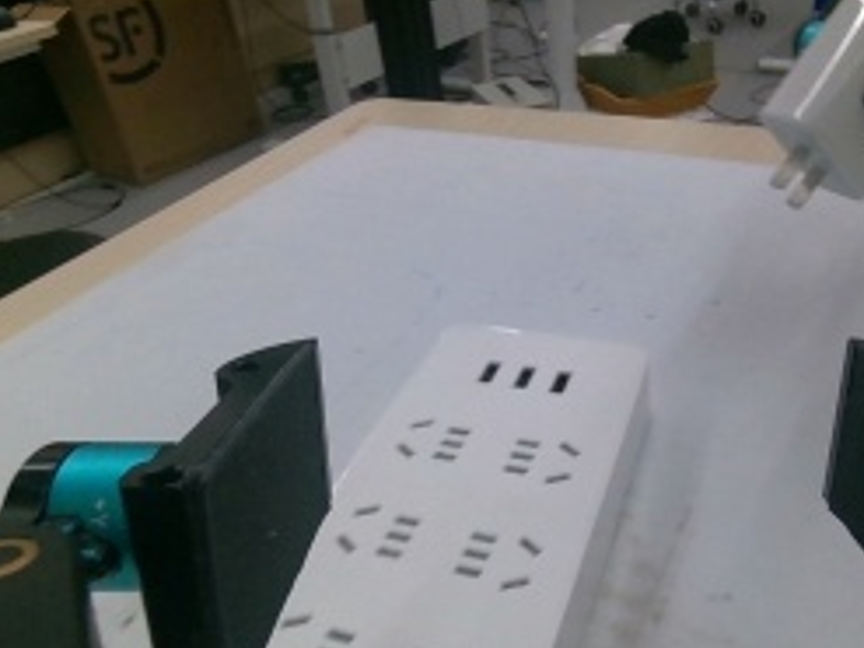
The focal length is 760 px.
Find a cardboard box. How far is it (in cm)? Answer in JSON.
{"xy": [148, 71], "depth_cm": 235.1}
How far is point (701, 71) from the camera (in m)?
2.225
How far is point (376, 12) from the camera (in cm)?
141.0
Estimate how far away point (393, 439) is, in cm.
26.5
